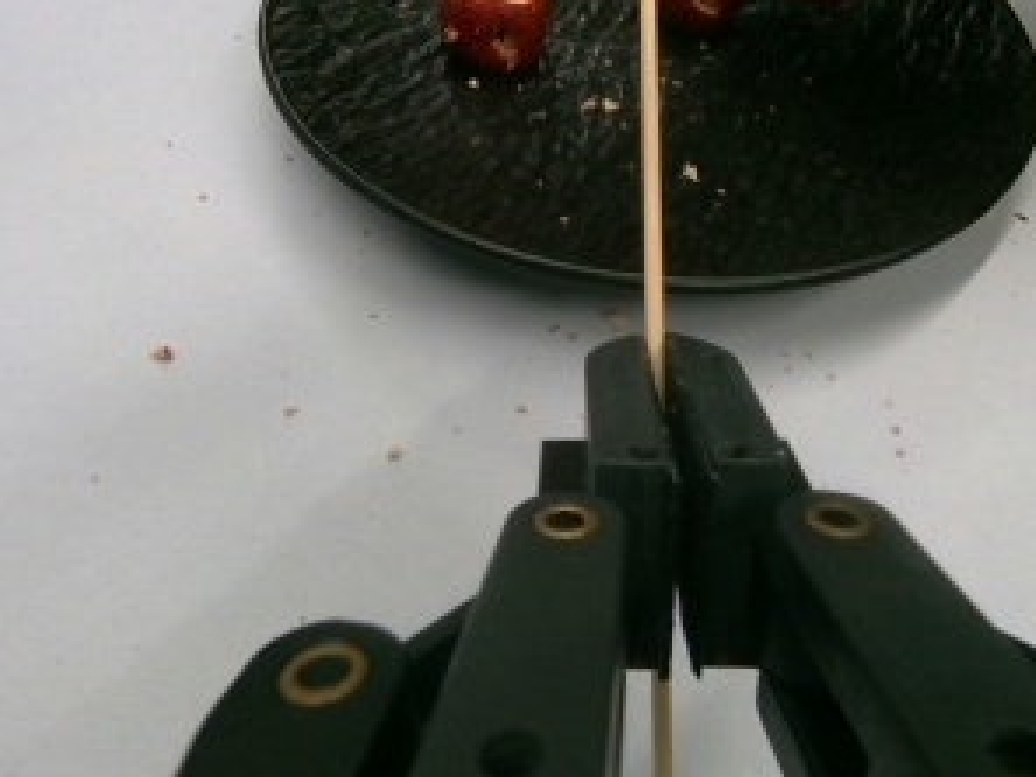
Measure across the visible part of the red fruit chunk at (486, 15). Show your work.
True size: about 2.7 cm
Edges: (442, 15), (547, 15)
Size in the image = 547 - 442 = 105 px
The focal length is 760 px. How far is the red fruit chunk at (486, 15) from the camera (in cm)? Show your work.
Depth = focal length * true size / size in the image = 760 * 2.7 / 105 = 19.5 cm
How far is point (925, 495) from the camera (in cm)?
15.1
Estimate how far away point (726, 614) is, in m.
0.08
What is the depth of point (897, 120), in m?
0.20
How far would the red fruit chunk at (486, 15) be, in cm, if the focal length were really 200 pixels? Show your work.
Depth = focal length * true size / size in the image = 200 * 2.7 / 105 = 5.1 cm
